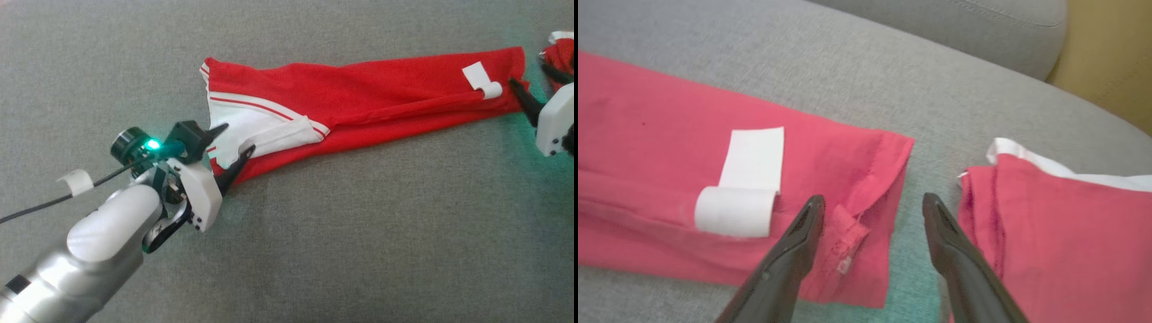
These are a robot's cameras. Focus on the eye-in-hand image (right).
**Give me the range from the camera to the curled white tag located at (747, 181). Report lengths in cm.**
11.9 cm.

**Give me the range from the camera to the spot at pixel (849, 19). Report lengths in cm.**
24.1 cm.

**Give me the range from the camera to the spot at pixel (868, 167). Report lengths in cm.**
12.1 cm.

